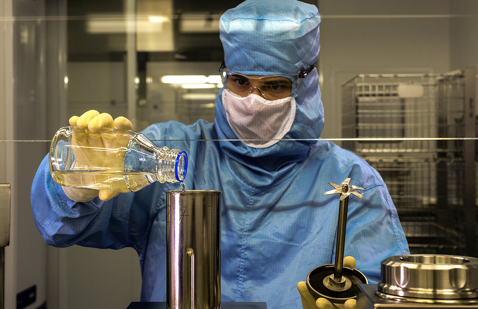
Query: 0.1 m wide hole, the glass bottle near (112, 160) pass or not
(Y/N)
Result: Y.
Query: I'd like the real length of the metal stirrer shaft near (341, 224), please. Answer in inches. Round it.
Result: I make the metal stirrer shaft near (341, 224) about 6 in.
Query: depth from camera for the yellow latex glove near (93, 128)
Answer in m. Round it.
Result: The yellow latex glove near (93, 128) sits about 0.89 m away.
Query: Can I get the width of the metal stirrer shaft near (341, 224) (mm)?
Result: About 12 mm.
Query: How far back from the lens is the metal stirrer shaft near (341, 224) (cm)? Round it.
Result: 92 cm, roughly.
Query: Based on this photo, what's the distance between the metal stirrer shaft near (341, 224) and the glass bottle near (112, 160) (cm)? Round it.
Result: Approximately 33 cm.
